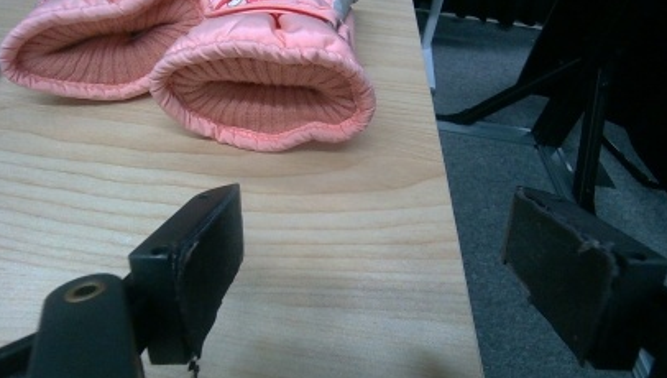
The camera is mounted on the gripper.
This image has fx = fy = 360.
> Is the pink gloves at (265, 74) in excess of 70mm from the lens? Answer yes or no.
yes
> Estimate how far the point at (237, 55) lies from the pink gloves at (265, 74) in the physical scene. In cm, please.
That's roughly 1.4cm.
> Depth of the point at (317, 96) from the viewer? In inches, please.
Somewhere near 6.5in.
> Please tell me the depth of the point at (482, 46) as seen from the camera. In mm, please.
It's roughly 1732mm from the lens.
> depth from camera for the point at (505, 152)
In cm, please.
About 119.9cm.
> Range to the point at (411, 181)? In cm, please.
17.2cm.
